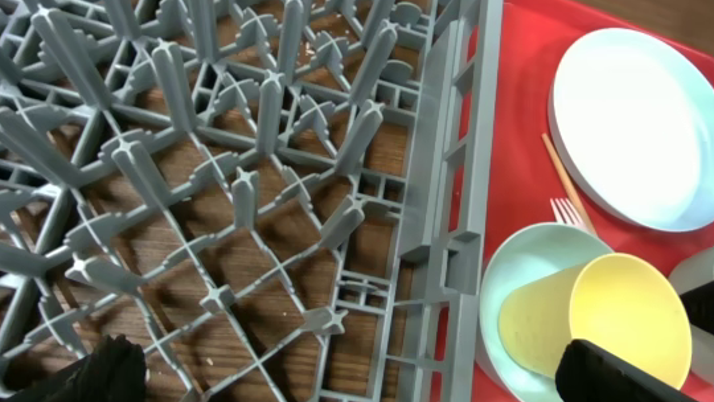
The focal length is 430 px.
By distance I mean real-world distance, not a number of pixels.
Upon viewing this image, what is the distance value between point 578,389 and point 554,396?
226 mm

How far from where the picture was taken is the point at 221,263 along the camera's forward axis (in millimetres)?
265

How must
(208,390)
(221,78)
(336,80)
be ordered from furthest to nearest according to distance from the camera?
(336,80), (221,78), (208,390)

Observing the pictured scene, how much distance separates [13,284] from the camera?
22.2 cm

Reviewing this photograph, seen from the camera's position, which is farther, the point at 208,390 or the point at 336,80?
the point at 336,80

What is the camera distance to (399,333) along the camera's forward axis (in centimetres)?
27.6

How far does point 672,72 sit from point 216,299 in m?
0.433

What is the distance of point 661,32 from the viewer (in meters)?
0.431

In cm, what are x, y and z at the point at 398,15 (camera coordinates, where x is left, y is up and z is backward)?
(-3.1, 14.0, -32.7)

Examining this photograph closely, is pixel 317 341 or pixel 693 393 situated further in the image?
pixel 693 393

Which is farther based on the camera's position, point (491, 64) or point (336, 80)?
point (336, 80)

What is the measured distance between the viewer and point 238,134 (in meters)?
0.287

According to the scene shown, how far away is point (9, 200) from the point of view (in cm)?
22.4

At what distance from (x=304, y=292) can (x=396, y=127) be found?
13.9 cm

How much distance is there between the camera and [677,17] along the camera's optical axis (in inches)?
17.46

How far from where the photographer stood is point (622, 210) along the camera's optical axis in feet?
1.078

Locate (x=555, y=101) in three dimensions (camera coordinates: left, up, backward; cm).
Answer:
(-15.7, 7.9, -34.1)

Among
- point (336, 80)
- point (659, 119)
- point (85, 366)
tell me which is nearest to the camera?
point (85, 366)

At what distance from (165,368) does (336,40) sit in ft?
0.756

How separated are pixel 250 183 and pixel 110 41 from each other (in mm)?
166

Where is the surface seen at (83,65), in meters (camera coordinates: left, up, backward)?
(0.143, 0.071, -0.223)

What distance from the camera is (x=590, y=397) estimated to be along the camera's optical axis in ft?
0.272

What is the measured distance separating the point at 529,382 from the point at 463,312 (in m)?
0.137
